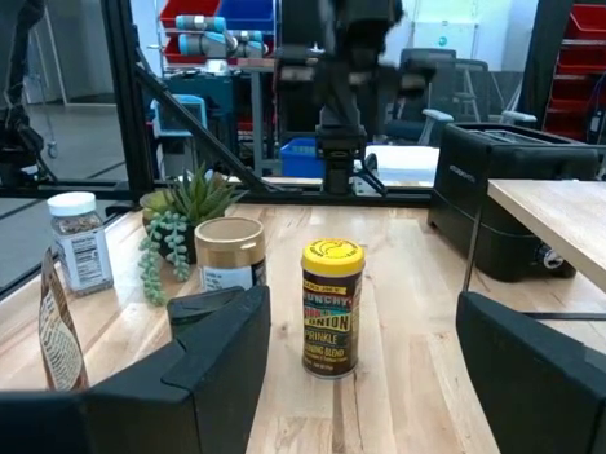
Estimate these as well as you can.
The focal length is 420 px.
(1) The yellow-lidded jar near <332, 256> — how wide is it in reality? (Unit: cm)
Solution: I'd put it at 4 centimeters.
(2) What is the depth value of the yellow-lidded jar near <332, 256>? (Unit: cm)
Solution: 31 centimeters.
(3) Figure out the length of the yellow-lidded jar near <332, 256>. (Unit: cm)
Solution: My estimate is 11 centimeters.
